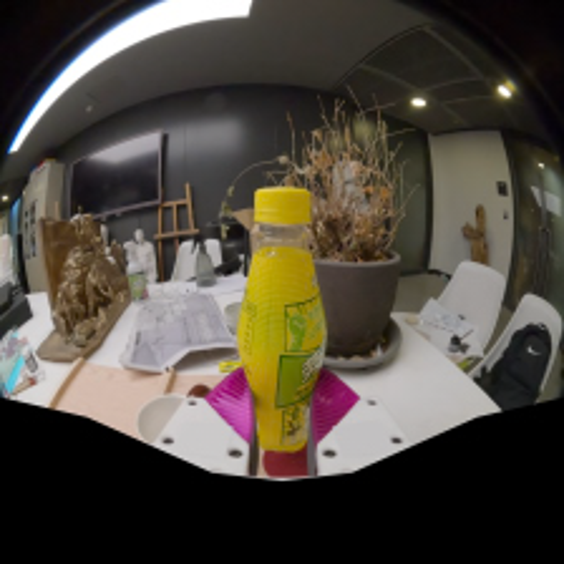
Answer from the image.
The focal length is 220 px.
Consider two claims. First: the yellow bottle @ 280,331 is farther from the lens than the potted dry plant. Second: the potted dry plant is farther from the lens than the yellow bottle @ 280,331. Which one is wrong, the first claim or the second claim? The first claim
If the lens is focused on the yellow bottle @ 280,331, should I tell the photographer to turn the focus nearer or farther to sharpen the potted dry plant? Farther
